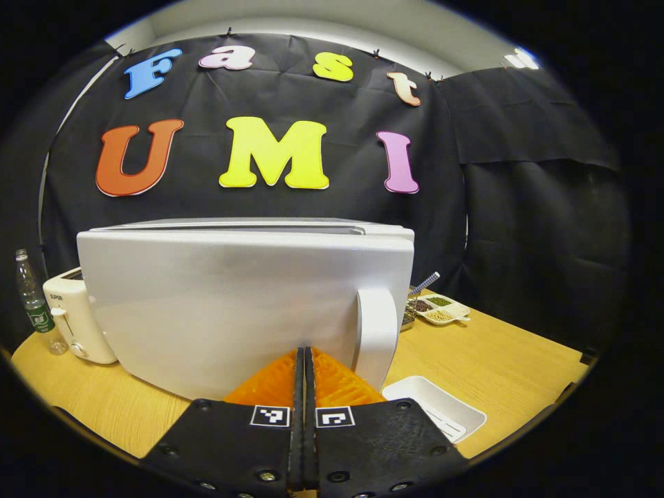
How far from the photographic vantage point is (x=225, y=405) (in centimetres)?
5.8

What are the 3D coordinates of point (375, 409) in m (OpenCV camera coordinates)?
(0.020, 0.071, 0.064)

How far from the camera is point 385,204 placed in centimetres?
72.6

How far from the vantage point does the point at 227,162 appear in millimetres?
530

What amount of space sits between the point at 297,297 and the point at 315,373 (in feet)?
0.177

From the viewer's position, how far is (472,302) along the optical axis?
0.841 meters

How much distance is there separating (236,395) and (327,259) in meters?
0.099

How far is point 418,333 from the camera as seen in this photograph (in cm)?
40.5

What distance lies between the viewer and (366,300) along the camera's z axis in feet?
0.428

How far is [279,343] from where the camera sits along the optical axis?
0.137 metres

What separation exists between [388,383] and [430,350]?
5.43 inches

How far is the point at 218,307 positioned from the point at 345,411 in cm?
10.8

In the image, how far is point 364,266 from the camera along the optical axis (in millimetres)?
134

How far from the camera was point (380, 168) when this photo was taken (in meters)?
0.707

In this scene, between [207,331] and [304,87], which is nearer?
[207,331]

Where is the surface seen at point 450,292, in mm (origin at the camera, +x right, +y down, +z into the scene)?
(546, 222, 888)

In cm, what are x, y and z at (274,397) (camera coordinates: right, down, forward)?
(-2.4, 7.8, 7.8)

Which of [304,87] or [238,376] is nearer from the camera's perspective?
[238,376]

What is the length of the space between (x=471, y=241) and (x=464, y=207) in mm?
173

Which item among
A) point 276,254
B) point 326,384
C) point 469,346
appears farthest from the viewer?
point 469,346

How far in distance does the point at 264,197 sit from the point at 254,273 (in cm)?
51.5

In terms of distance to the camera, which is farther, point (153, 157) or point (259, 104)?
point (259, 104)

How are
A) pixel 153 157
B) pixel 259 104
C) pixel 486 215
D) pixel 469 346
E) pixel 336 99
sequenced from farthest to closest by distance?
pixel 486 215, pixel 336 99, pixel 259 104, pixel 153 157, pixel 469 346
